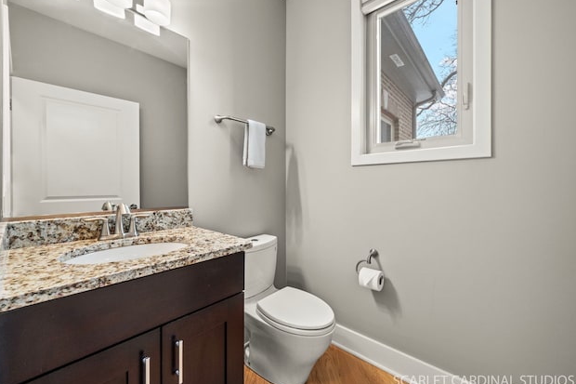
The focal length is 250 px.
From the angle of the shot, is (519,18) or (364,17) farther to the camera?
(364,17)

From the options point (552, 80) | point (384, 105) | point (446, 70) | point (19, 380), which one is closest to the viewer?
point (19, 380)

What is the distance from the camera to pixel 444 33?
4.51ft

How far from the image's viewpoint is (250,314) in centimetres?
136

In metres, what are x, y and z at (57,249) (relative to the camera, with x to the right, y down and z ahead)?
(-0.84, 0.21, 0.91)

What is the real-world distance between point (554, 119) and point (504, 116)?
16 centimetres

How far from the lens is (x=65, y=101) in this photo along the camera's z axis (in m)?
1.04

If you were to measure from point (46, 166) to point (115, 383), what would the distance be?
87 cm

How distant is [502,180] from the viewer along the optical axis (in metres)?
1.15

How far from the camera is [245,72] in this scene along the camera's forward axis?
67.6 inches

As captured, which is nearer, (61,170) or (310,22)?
(61,170)

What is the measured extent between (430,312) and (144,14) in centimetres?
215

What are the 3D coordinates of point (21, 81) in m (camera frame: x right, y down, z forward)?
(-1.02, -0.42, 0.96)

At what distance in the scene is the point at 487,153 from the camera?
1.17m

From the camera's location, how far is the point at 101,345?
66 cm

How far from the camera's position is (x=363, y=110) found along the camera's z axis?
161 centimetres

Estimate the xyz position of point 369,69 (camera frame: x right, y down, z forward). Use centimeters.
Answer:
(53, -79, 162)

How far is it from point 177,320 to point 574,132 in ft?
5.42

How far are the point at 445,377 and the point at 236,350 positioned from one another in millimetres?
1117

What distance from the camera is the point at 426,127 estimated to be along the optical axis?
4.71ft

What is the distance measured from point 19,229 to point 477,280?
1.96 metres

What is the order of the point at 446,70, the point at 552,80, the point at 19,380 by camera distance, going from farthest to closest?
the point at 446,70 > the point at 552,80 > the point at 19,380

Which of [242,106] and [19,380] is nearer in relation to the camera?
[19,380]
